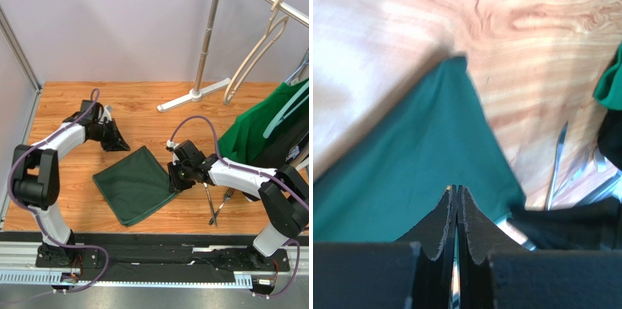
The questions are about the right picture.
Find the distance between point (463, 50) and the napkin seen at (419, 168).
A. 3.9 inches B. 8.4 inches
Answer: A. 3.9 inches
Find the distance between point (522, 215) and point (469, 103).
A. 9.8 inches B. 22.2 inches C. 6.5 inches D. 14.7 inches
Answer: C. 6.5 inches
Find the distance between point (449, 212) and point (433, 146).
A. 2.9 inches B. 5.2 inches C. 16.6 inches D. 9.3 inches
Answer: B. 5.2 inches
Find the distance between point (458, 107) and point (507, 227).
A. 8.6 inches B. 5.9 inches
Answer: A. 8.6 inches
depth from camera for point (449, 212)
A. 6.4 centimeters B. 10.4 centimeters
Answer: B. 10.4 centimeters
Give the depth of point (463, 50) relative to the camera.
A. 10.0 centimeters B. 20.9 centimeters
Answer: B. 20.9 centimeters
